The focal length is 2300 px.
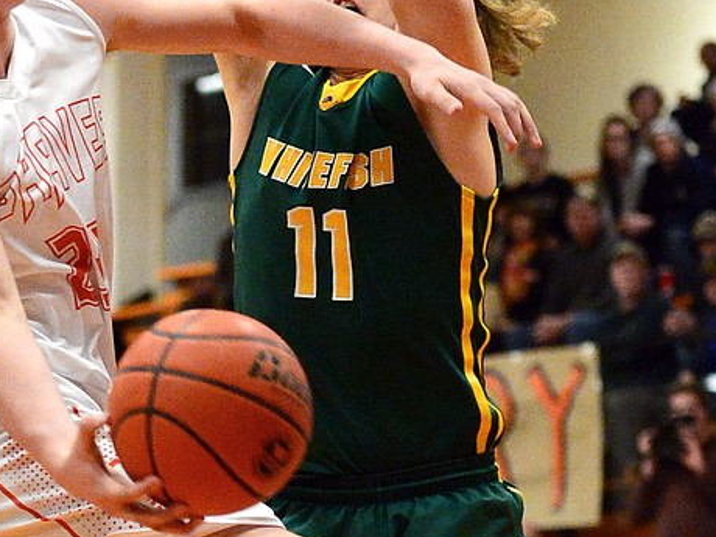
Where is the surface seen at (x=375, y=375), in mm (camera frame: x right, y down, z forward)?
(33, 198, 4264)

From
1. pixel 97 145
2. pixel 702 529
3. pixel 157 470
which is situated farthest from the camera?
pixel 702 529

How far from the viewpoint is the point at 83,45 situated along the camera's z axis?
398 cm

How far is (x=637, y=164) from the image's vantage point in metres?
16.2

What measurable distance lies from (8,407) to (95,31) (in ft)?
2.79

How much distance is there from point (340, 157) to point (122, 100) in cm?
1596

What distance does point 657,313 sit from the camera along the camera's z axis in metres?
12.8

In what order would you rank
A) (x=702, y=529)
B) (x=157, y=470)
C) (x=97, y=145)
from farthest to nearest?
(x=702, y=529) > (x=97, y=145) > (x=157, y=470)

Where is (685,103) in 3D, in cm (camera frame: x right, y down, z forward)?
(214, -108, 1543)

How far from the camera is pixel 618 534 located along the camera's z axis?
12.7 meters

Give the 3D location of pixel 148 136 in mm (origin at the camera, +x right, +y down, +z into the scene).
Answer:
(-1845, -1171, 20283)

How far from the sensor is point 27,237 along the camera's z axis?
3.77m

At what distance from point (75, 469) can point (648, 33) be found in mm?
16197

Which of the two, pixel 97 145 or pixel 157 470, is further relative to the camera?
pixel 97 145

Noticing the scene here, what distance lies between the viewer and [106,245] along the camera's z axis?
395 cm

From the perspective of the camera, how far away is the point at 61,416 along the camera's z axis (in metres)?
3.40

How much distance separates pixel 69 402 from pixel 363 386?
74cm

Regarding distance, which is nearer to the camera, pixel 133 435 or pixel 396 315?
pixel 133 435

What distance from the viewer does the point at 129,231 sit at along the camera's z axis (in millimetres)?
20027

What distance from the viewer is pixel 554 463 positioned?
481 inches

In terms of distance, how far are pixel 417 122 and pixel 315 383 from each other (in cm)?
53

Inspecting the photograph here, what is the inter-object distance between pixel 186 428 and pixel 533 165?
1283 centimetres

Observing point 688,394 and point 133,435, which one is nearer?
point 133,435
